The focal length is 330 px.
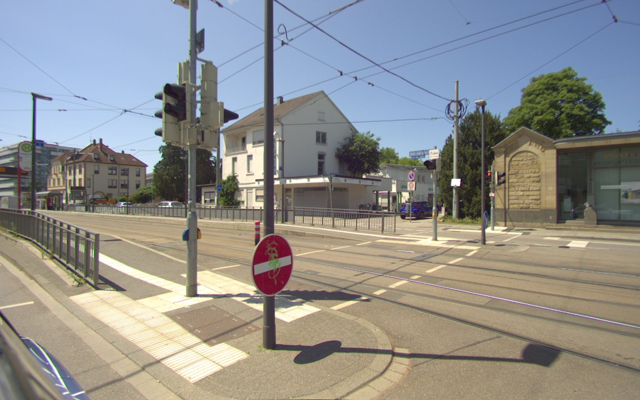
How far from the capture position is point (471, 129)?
21.7m

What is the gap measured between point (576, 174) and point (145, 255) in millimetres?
23871

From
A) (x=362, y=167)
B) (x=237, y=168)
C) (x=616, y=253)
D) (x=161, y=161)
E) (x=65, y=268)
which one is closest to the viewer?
(x=65, y=268)

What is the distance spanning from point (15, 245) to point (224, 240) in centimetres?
637

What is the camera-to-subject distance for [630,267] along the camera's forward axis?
7432 mm

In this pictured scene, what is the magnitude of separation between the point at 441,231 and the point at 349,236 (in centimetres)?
679

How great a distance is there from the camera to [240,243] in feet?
39.1

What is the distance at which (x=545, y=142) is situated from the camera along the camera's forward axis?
1754 cm

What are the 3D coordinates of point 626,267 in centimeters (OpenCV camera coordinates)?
(702, 150, 749)

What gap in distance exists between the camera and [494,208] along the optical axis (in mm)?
20492

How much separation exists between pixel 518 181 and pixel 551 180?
1471 mm

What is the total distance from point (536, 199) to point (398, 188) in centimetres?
2765

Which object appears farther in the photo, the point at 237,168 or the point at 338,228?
the point at 237,168

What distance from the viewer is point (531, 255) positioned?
915cm

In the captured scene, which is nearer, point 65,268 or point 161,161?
point 65,268

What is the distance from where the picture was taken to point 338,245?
1158 cm

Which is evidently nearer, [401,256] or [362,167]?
[401,256]

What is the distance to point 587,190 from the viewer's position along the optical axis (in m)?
16.8

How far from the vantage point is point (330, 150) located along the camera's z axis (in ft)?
129

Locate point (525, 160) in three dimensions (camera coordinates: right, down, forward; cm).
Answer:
(1151, -205, 1822)

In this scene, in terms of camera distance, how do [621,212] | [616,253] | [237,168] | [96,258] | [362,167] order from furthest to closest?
[237,168] > [362,167] > [621,212] > [616,253] > [96,258]

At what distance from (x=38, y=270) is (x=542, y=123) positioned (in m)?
36.8

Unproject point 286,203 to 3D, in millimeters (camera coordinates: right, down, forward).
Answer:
(-2953, 477, 34968)
